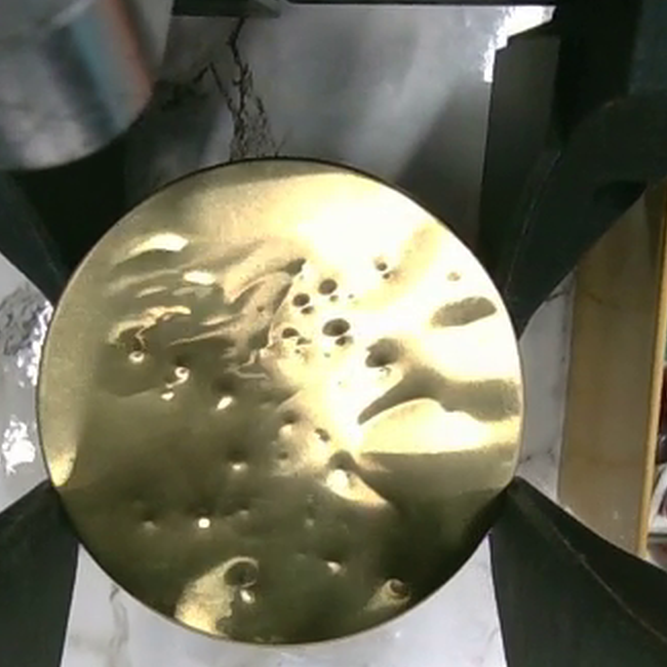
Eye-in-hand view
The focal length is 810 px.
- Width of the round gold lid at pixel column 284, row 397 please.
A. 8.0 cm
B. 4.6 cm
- A. 8.0 cm
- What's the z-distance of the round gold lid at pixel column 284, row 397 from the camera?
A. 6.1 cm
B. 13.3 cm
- B. 13.3 cm
